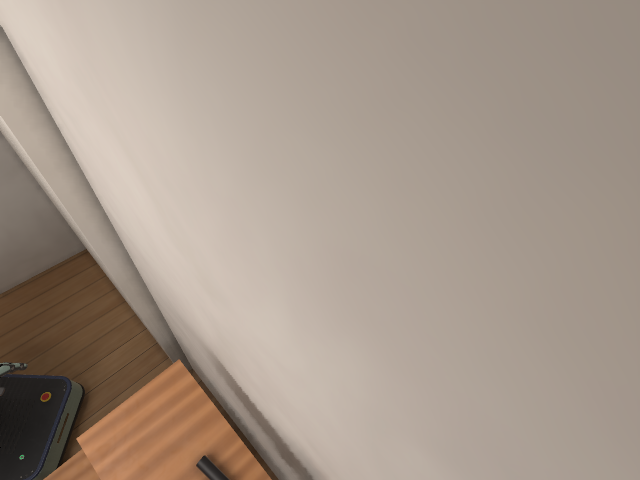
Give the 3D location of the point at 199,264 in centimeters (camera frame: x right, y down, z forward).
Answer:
(-15.1, 3.1, 44.2)

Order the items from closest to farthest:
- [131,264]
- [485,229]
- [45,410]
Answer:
[485,229]
[131,264]
[45,410]

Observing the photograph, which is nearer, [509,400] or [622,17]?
[622,17]

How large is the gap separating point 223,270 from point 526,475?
29.8 cm

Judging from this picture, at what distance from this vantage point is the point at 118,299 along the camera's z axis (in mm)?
2444

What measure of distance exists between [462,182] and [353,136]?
0.144 ft

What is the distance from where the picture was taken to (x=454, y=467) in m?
0.224

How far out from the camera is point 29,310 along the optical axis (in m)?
2.311

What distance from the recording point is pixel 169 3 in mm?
171

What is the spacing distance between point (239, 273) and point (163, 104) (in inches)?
6.26

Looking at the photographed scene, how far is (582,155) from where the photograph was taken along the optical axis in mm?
82

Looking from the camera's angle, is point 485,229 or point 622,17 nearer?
point 622,17

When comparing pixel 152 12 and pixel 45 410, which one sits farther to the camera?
pixel 45 410

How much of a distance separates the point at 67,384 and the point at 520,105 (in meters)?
2.432

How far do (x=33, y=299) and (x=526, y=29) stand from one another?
9.963 ft

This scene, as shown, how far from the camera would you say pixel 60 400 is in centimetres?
185.0

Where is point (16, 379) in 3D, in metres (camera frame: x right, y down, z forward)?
(-1.612, 0.741, 1.869)

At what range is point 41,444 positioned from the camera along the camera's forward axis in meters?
1.737

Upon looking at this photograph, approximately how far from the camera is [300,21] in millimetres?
120

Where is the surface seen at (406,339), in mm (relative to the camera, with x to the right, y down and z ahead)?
(45, 52, 182)

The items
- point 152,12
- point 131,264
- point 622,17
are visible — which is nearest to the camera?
point 622,17

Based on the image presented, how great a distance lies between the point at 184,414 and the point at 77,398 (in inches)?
67.01

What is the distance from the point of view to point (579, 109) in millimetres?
77
